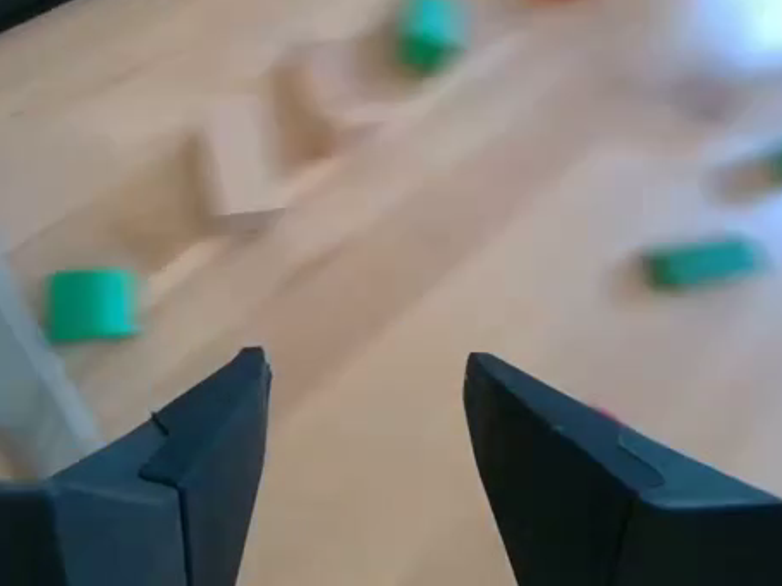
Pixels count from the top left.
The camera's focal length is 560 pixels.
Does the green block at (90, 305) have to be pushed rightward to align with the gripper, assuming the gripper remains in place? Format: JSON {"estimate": true}
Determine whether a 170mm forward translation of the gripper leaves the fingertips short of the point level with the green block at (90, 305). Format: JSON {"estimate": false}
